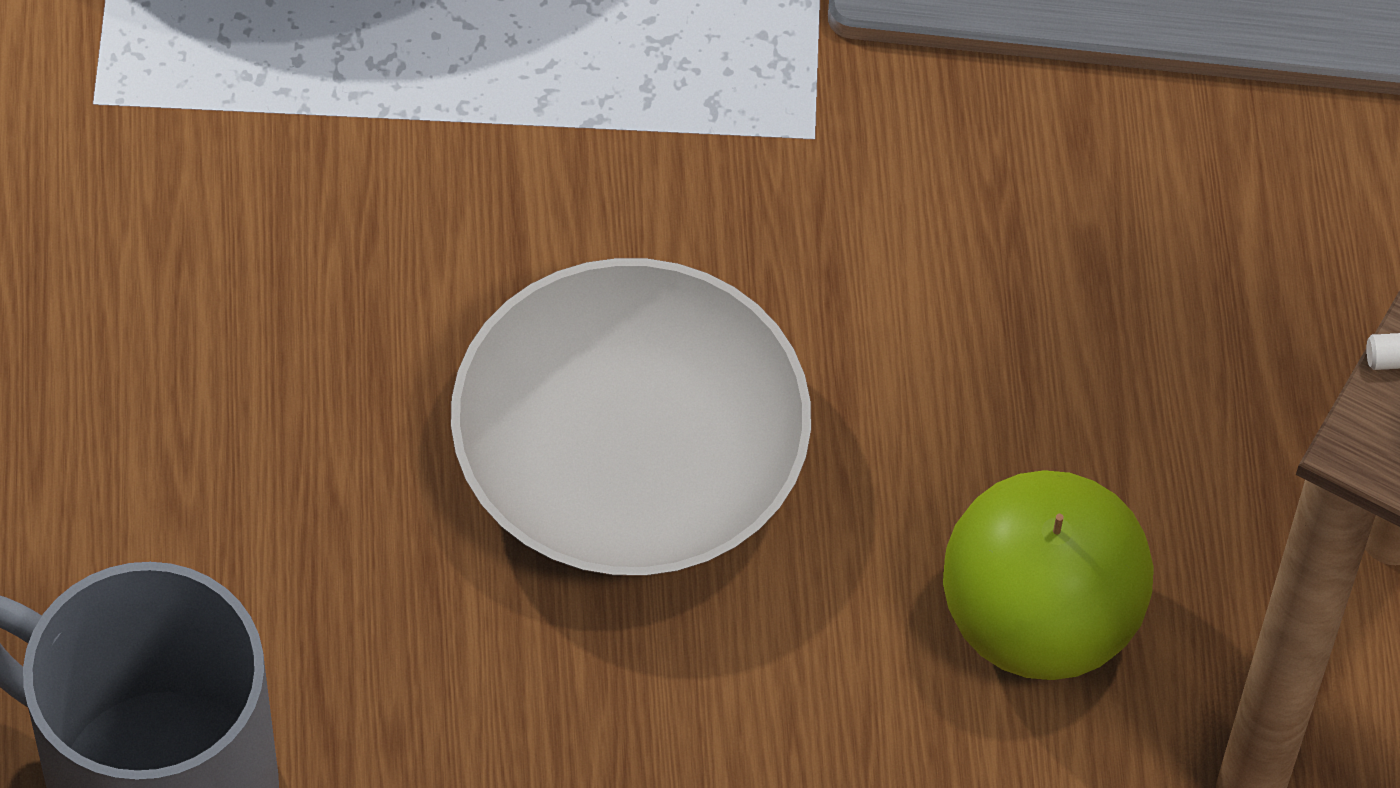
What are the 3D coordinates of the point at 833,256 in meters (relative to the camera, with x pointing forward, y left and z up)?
(1.704, -0.047, 0.049)

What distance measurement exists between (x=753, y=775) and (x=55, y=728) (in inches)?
9.10

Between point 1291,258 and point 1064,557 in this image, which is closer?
point 1064,557

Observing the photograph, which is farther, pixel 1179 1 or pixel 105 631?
pixel 1179 1

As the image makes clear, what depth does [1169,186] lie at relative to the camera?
1.72 m

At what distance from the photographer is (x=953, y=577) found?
1597 millimetres

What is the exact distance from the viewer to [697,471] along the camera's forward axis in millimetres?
1657

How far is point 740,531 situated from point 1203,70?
0.26m

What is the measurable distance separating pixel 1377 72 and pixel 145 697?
495 millimetres

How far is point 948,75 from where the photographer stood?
1.74 m

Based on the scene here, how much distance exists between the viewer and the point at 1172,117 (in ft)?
5.69

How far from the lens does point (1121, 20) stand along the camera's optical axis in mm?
1741

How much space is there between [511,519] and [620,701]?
7.2 centimetres

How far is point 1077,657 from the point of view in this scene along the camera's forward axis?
1589 millimetres

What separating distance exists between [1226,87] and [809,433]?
0.730 ft

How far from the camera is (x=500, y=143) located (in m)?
1.72

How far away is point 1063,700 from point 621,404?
0.607 feet

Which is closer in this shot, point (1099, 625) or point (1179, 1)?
point (1099, 625)

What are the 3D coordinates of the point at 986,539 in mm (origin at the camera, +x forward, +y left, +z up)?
(1587, -94, -48)

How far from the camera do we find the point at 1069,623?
157.9 centimetres

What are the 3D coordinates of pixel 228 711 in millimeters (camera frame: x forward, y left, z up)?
(1610, 157, -106)
